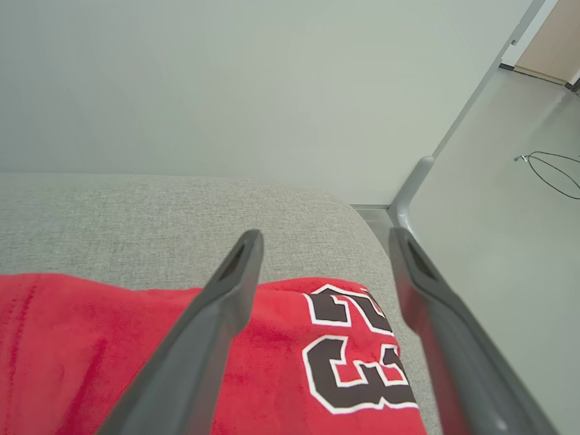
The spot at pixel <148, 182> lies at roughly 28 centimetres from the camera.
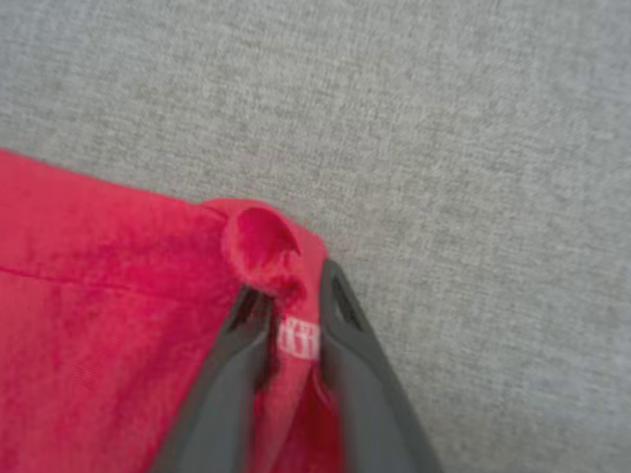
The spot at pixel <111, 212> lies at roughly 9 centimetres from the camera.
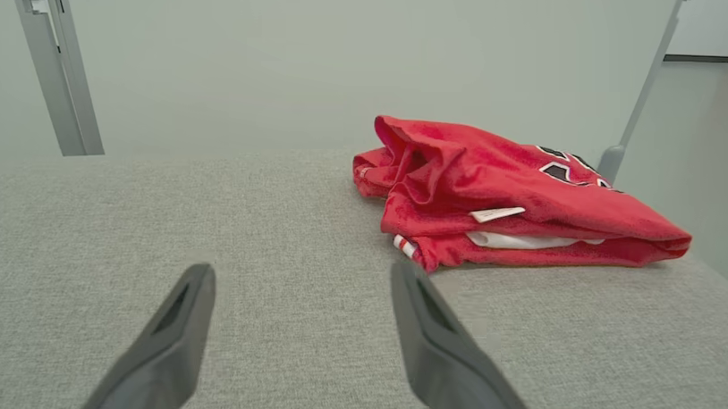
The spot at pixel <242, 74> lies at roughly 71 centimetres from the camera.
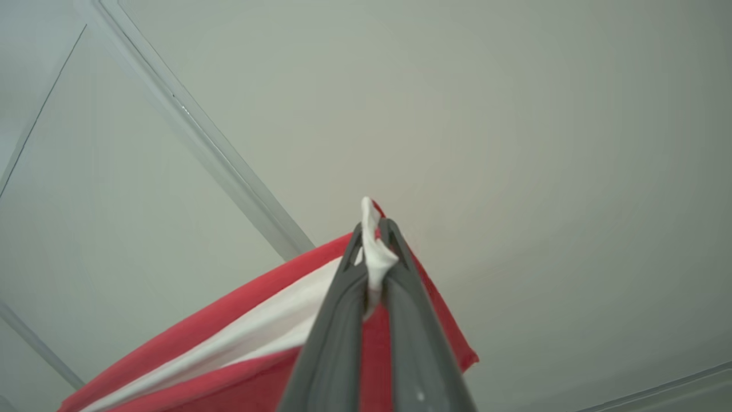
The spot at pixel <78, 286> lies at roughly 72 centimetres from the camera.
